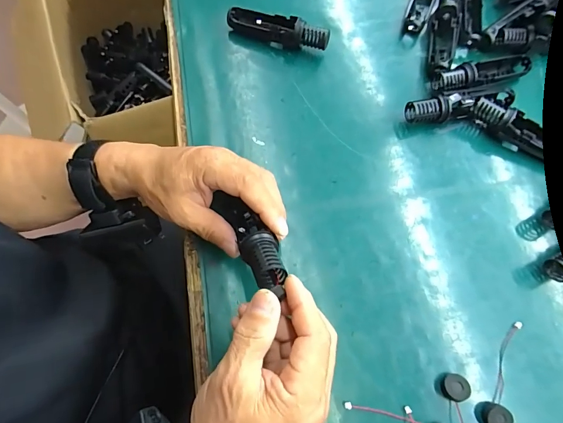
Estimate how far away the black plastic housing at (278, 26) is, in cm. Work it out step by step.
Edge pixels: (226, 22), (329, 38)
True size: about 12.3 cm
Size in pixels = sqrt((329 - 226)^2 + (38 - 22)^2) = 104 px
Focal length: about 350 px
Depth = focal length * true size / size in pixels = 350 * 12.3 / 104 = 41.4 cm
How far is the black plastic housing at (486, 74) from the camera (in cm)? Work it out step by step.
Edge pixels: (430, 81), (531, 67)
True size: about 11.8 cm
Size in pixels = sqrt((531 - 430)^2 + (81 - 67)^2) = 102 px
Depth = focal length * true size / size in pixels = 350 * 11.8 / 102 = 40.5 cm
